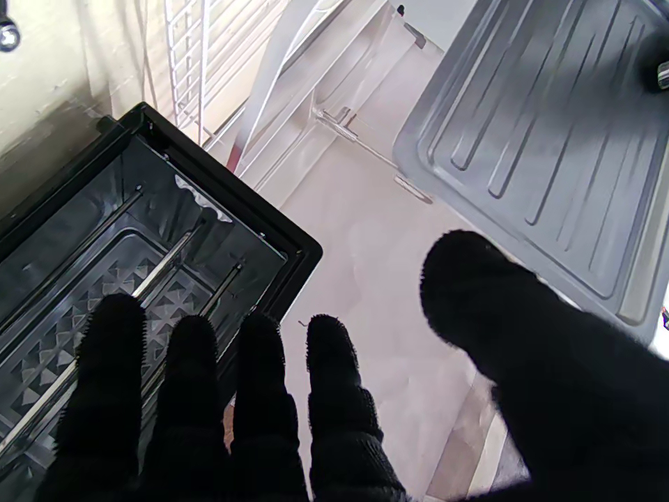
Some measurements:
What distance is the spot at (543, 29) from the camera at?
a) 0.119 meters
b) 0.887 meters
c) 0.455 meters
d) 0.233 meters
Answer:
d
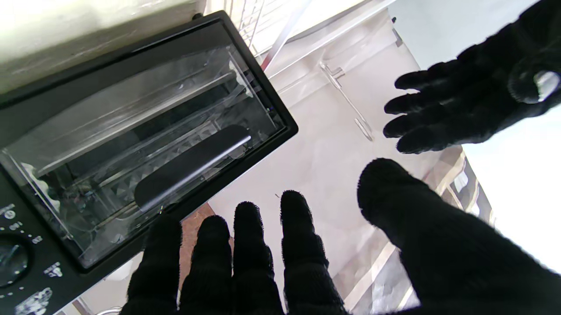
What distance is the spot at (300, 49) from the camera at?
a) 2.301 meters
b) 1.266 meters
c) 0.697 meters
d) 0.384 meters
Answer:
c
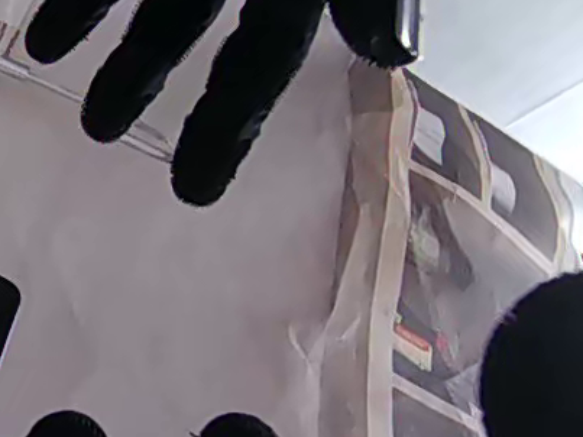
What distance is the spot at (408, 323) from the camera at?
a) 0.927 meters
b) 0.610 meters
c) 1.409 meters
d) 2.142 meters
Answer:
a
